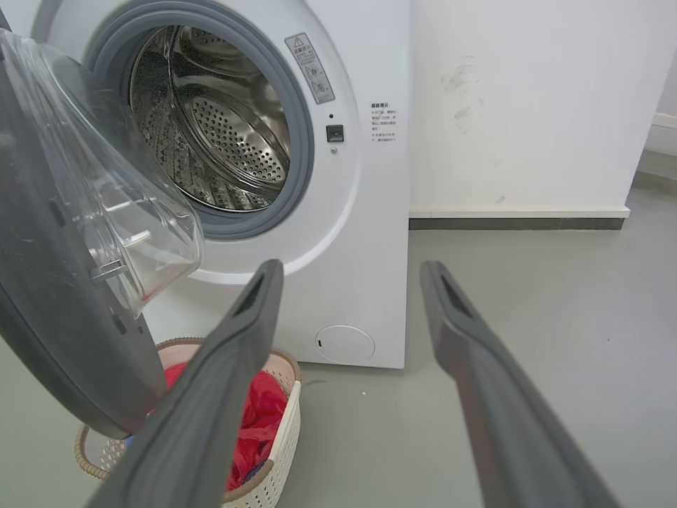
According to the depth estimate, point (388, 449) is 586 millimeters from the camera.
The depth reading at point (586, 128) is 927 millimeters.
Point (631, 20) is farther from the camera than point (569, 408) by 175 millimeters.
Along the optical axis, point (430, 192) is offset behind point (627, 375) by 442 millimeters.
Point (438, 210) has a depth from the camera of 1115 millimeters.
